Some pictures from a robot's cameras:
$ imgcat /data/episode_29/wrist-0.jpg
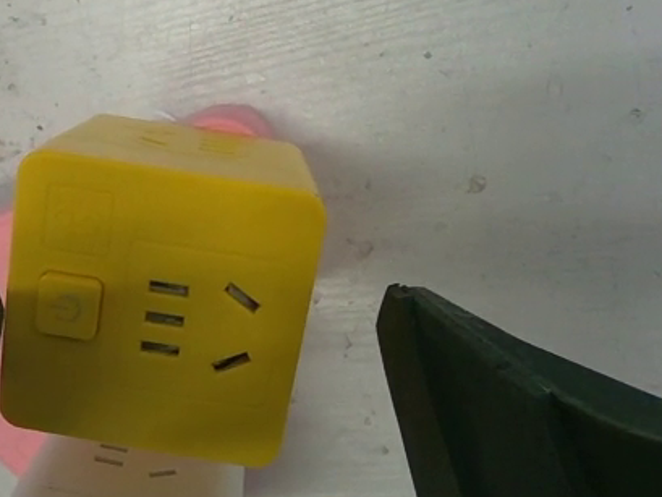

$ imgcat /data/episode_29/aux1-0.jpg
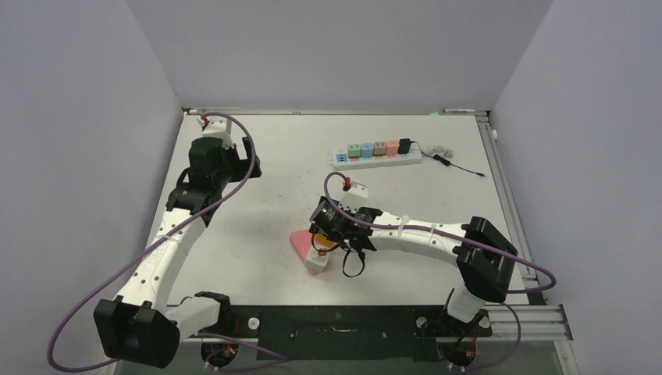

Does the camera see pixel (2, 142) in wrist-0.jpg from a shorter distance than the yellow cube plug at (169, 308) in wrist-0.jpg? nope
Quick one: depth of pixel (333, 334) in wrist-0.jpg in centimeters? roughly 22.6 centimeters
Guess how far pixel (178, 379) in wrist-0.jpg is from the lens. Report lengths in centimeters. roughly 13.3 centimeters
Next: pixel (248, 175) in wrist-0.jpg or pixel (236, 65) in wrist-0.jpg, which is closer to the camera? pixel (248, 175) in wrist-0.jpg
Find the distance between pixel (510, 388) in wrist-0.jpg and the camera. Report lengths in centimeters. roughly 9.6 centimeters
